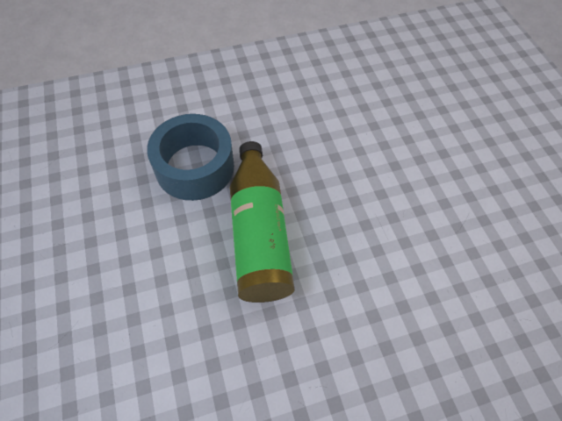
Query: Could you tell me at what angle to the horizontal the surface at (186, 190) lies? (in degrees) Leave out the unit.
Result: 90
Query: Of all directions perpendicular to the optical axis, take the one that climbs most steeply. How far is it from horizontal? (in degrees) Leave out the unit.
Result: 30
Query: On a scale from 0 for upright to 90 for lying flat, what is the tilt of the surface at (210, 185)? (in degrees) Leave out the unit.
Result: 0
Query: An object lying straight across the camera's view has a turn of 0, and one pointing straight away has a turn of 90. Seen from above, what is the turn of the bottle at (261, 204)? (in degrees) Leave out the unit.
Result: 83
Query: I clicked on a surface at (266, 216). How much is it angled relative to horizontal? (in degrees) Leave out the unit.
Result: 16
